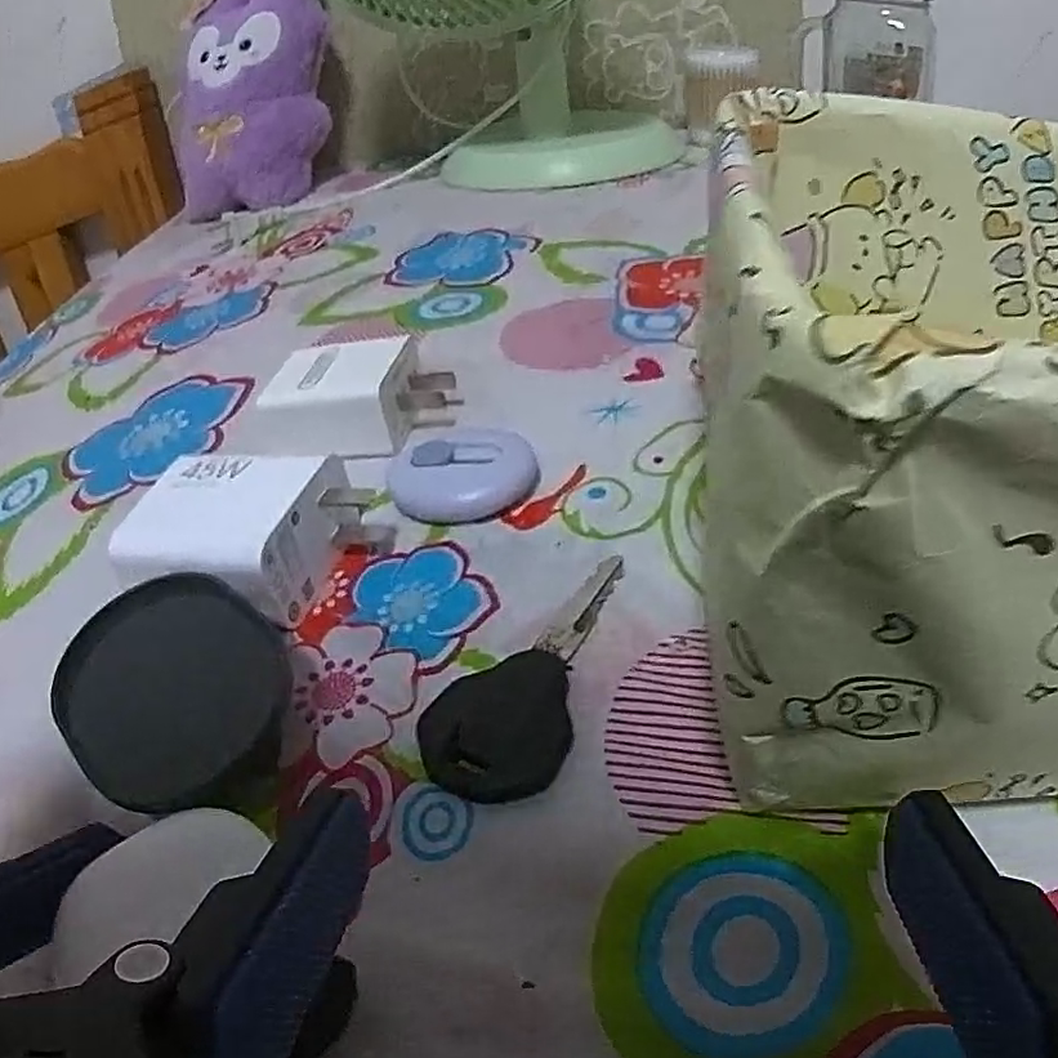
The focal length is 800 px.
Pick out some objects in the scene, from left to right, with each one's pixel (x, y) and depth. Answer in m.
white power adapter: [272, 529], 0.177 m
white power adapter: [365, 398], 0.229 m
purple oval case: [456, 476], 0.216 m
black car key: [501, 732], 0.160 m

